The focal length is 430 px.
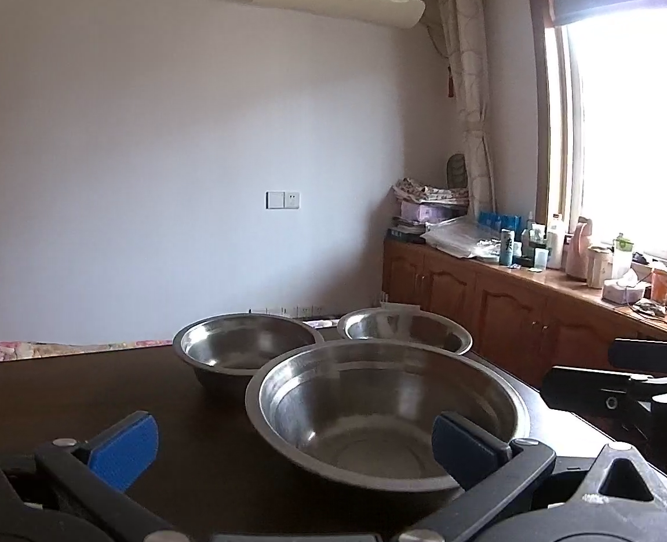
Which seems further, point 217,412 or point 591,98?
point 591,98

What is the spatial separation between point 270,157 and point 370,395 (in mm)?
1924

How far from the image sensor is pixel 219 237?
2.067 m

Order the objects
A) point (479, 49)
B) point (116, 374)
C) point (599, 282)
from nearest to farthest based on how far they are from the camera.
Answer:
1. point (116, 374)
2. point (599, 282)
3. point (479, 49)

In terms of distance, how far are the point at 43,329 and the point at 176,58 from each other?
1.493 metres

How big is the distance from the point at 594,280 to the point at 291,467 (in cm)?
149.0

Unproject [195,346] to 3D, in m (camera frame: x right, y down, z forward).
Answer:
(-0.126, 0.068, 0.374)

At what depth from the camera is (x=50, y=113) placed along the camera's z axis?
1.622 meters

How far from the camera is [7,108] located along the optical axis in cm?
152.2

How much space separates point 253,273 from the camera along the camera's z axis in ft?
7.103

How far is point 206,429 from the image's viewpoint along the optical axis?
11.74 inches

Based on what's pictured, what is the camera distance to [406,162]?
7.788 feet

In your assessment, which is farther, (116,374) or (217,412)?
(116,374)

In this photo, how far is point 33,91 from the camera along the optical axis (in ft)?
5.131

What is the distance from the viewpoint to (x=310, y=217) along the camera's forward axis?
7.299 ft

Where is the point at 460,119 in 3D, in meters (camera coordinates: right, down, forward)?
(0.676, -0.807, 2.118)

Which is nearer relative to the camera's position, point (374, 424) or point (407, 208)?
point (374, 424)

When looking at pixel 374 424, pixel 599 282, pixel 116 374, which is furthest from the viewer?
pixel 599 282

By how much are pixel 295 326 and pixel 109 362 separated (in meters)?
0.194

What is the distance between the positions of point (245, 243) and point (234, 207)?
19.0 centimetres

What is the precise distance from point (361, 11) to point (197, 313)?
1.830 m

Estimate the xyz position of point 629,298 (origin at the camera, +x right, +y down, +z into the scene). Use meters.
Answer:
(0.969, 0.062, 1.165)

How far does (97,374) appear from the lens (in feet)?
1.185
